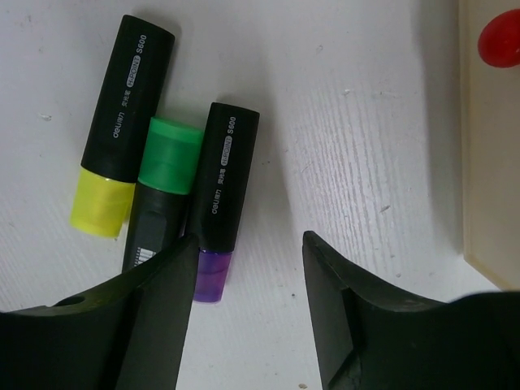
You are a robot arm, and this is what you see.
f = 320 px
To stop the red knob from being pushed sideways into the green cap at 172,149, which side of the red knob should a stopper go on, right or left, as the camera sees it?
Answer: left
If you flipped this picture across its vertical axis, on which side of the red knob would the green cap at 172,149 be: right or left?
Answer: right
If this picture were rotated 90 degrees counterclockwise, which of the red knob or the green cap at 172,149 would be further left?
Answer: the red knob
